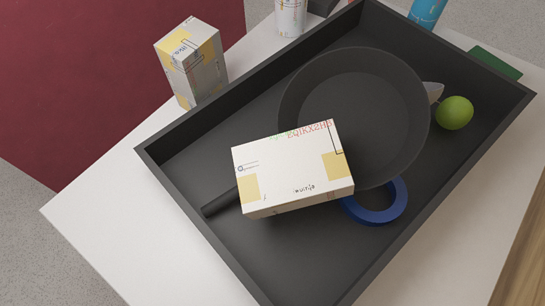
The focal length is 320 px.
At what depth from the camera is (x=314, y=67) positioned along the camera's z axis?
55.5 centimetres

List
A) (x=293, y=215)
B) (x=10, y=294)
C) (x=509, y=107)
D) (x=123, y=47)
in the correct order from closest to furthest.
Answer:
(x=293, y=215) → (x=509, y=107) → (x=123, y=47) → (x=10, y=294)

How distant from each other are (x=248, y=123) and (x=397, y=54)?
383 mm

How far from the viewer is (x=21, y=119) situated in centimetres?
76.6

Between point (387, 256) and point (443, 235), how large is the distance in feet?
0.500

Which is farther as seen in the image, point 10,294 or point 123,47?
point 10,294

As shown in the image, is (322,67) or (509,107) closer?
(322,67)

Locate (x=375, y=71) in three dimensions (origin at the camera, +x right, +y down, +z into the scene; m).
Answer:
(0.175, -0.138, 0.543)

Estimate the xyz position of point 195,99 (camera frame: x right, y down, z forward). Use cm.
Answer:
(-14.2, -9.8, 59.1)

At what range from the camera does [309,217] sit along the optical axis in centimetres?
54.3

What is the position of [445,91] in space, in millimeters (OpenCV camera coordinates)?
(364, -129, 675)

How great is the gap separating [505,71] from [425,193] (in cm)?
33.3

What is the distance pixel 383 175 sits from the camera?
0.492 m

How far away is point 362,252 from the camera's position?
514 millimetres

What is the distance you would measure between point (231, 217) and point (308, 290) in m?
0.170

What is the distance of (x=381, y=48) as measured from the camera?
2.425 ft

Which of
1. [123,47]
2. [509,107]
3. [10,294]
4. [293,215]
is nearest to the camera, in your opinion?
[293,215]

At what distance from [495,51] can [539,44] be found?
130.5cm

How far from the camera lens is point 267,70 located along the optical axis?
24.98 inches

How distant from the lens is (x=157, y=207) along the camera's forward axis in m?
0.558

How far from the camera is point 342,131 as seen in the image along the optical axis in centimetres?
54.9

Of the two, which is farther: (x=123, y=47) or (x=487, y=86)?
(x=123, y=47)

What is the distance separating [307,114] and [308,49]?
194mm
